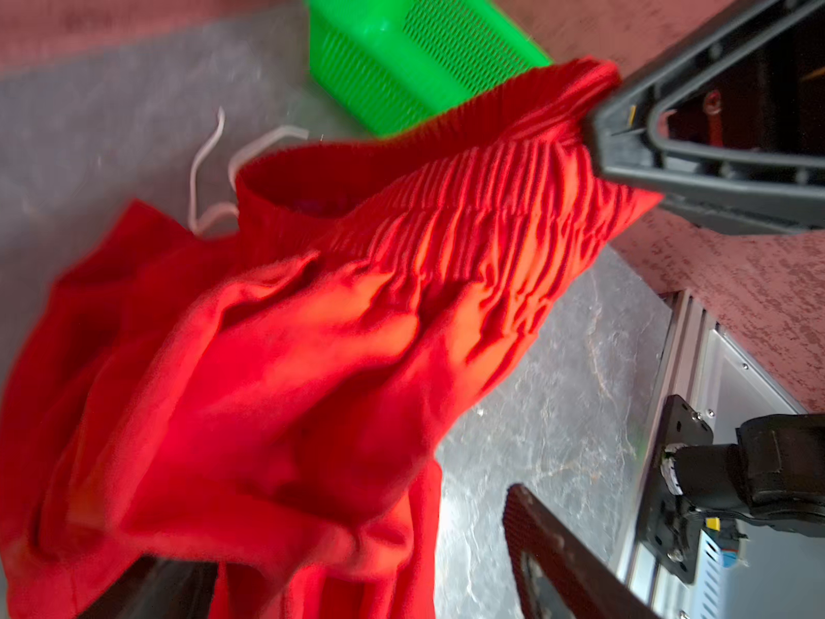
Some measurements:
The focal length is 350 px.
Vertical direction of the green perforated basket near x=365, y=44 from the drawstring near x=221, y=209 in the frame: up
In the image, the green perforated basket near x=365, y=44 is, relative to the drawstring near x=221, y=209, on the right.
